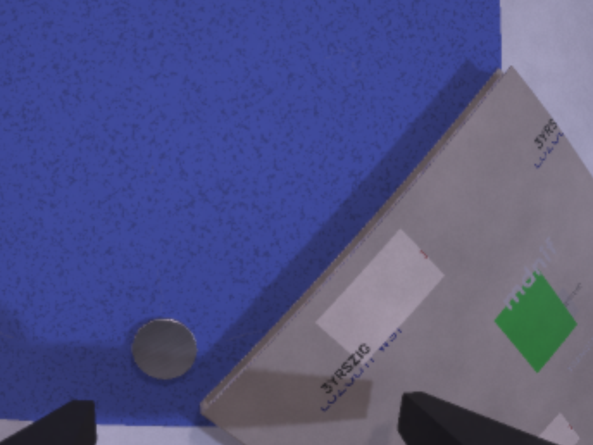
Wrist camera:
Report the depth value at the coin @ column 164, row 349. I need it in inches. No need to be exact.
7
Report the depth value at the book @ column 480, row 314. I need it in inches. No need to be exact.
7
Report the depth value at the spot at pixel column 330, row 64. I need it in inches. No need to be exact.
7
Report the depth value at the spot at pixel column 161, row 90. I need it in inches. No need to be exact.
6
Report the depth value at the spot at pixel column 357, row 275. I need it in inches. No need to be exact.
7
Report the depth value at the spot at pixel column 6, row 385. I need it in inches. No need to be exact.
6
